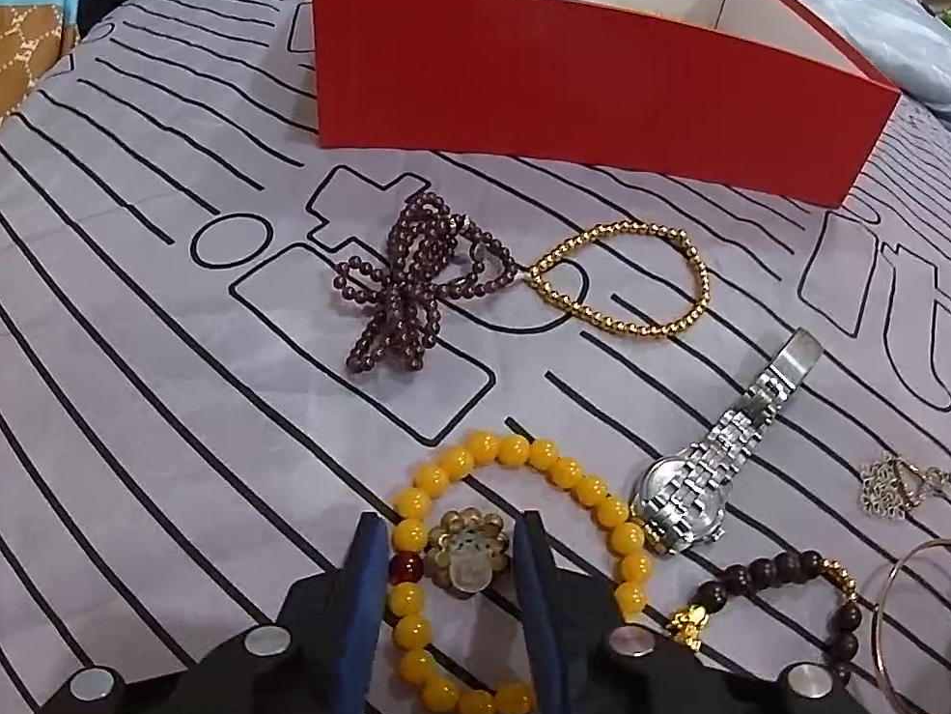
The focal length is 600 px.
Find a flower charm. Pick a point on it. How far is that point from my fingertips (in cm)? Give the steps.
Where the fingertips would meet: pixel (446, 529), depth ≈ 13.1 cm
Flower charm: pixel (464, 556), depth ≈ 12.5 cm
Forward = object depth − fingertip depth = 12.5 − 13.1 = -0.6 cm
Right of the fingertips ≈ 0.4 cm
Down from the fingertips ≈ 0.5 cm
Straight-line distance = √(forward² + right² + down²) = √((-0.6)² + 0.4² + 0.5²) = 0.9 cm
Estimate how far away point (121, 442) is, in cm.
13.3
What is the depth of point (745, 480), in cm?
14.5
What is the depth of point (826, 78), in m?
0.168
